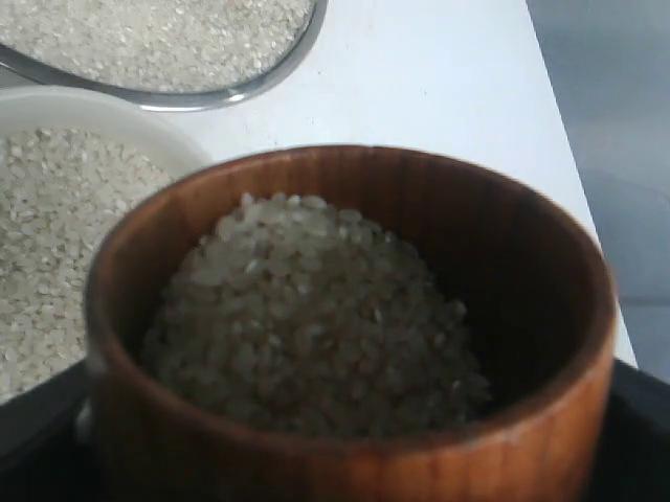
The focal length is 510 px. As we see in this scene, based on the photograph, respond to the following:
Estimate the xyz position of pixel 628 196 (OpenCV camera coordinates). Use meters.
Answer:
(0.378, -0.042, 0.667)

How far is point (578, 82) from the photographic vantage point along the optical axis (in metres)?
0.694

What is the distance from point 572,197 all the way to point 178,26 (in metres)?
0.384

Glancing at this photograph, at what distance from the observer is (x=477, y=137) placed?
1.348 feet

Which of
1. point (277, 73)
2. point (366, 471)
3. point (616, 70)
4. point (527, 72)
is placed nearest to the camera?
point (366, 471)

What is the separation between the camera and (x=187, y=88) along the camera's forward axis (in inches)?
9.19

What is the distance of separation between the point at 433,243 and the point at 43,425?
0.073 metres

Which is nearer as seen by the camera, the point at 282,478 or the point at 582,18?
the point at 282,478

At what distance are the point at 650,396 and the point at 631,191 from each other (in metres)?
0.681

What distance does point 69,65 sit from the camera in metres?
0.203

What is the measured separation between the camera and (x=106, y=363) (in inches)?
2.42

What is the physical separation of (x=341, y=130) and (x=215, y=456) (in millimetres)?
286

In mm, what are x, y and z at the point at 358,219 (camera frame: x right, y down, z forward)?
(5, -2, 107)

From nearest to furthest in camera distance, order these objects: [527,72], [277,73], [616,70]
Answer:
1. [277,73]
2. [527,72]
3. [616,70]

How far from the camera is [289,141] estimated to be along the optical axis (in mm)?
300

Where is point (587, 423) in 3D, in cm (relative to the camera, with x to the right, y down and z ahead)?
(3.2, 2.4, 6.5)

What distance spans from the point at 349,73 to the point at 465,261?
26.2cm

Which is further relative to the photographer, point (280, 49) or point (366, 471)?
point (280, 49)

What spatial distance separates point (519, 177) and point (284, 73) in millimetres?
252

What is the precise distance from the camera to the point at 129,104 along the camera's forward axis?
7.79 inches

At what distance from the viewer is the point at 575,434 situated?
6.3cm

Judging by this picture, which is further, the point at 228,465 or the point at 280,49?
the point at 280,49

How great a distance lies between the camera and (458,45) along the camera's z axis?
0.421 metres
